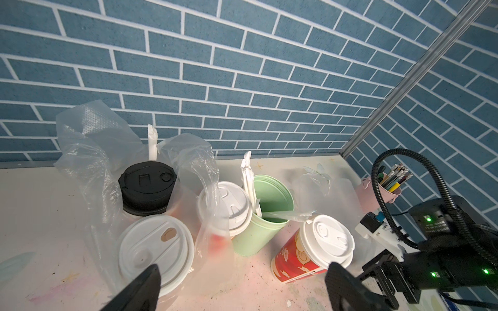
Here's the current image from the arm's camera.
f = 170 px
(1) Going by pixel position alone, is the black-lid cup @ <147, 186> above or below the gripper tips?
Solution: In the frame, the black-lid cup @ <147, 186> is above the gripper tips.
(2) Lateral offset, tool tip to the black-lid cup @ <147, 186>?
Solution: Probably 135 mm left.
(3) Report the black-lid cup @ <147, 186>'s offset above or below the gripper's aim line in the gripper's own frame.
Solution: Shift 46 mm down.
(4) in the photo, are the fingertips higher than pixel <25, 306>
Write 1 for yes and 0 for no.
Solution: 1.
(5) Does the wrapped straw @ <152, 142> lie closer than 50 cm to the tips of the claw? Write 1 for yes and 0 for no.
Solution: 1
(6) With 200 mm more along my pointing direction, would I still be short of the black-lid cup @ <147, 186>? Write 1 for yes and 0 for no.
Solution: 0
